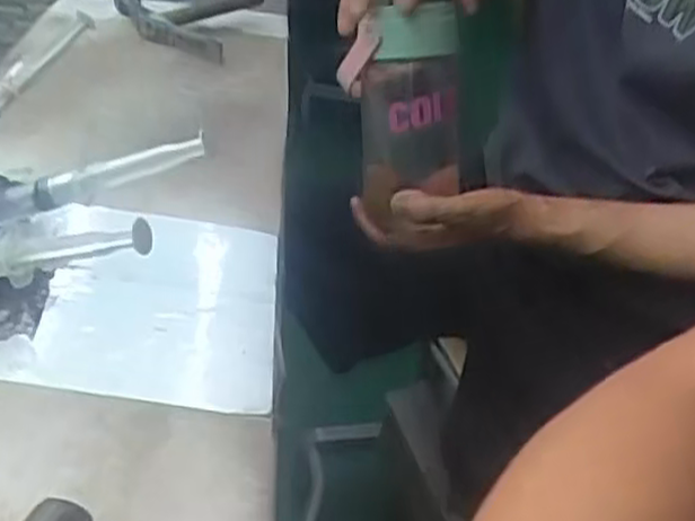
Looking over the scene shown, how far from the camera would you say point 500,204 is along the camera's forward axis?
2.311 feet

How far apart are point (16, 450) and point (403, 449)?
972mm

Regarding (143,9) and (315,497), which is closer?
(143,9)

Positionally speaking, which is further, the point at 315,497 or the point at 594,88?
the point at 315,497

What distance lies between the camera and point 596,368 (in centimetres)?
76.3

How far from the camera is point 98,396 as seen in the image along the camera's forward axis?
0.40 meters

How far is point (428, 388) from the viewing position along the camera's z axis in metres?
1.25

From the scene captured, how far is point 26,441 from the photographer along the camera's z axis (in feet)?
1.21

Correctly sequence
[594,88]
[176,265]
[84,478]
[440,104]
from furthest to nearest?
[594,88] → [440,104] → [176,265] → [84,478]

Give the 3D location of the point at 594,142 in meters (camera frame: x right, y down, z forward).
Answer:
(0.254, -0.121, 0.894)

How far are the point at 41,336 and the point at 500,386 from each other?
46.1 centimetres

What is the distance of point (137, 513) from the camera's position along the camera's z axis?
1.138ft

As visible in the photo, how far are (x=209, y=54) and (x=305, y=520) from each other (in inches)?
25.71

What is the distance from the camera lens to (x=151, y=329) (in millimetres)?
451

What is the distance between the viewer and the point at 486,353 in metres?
0.77

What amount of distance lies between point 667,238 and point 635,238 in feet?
0.09

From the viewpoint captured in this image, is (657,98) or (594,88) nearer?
(657,98)

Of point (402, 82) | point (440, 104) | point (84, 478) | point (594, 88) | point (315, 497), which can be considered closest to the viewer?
point (84, 478)

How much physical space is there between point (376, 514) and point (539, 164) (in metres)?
0.57

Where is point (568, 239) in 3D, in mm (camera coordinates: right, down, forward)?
(180, -17, 708)

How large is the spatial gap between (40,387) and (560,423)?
238 millimetres

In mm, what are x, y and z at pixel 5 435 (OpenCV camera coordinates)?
(-151, 78, 370)

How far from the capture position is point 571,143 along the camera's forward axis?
88.0 cm
